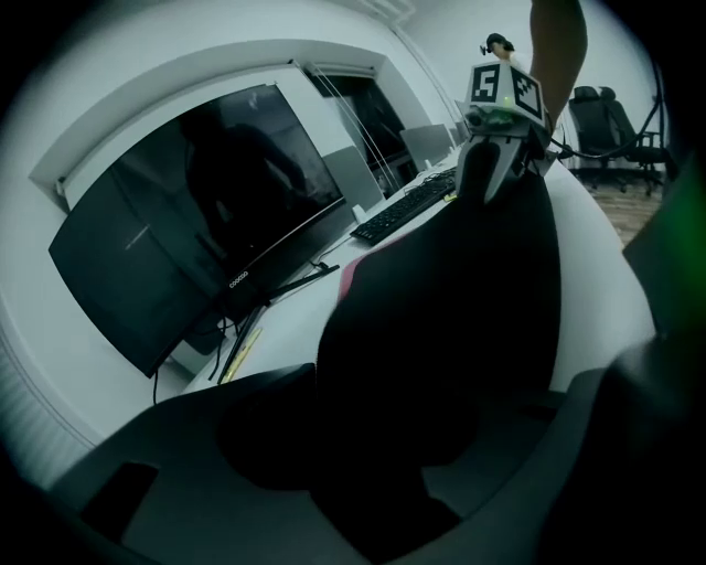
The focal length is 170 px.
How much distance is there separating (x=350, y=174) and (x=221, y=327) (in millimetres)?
623

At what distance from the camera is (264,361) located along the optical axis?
0.23m

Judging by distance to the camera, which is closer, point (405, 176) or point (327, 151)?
point (327, 151)

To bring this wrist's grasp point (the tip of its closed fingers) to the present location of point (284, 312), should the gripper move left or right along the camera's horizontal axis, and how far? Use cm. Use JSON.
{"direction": "left", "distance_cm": 14.5}

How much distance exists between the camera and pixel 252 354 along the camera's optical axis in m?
0.26

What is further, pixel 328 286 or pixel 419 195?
pixel 419 195

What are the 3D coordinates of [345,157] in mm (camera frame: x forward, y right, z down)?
(508, -17, -448)

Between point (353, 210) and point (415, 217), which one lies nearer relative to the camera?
point (415, 217)

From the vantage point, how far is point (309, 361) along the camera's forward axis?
0.18 meters

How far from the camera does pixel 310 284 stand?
366 millimetres

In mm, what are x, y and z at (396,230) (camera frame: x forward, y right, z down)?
(337, 97, -113)

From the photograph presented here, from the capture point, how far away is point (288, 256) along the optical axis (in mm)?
453

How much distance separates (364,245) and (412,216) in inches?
4.82

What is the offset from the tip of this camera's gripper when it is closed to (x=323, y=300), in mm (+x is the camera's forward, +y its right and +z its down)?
(167, -53, -24)

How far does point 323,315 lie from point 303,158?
1.138 feet

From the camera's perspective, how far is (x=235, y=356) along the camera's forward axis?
0.28m

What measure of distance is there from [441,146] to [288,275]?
129.2 centimetres

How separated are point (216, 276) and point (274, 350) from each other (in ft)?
0.61

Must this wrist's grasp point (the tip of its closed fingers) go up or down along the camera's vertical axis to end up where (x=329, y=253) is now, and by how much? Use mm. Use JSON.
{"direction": "up", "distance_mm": 140}

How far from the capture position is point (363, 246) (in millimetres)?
366

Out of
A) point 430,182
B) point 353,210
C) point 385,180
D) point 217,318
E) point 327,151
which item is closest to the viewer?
point 217,318

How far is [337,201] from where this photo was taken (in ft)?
1.28

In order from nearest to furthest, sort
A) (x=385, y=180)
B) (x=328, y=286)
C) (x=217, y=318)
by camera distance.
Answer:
1. (x=328, y=286)
2. (x=217, y=318)
3. (x=385, y=180)

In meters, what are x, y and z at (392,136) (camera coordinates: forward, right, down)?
(1.210, 0.381, -1.352)

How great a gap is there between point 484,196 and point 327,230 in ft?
1.42

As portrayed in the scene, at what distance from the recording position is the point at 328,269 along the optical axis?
0.35 meters

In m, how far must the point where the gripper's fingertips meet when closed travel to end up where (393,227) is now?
0.29
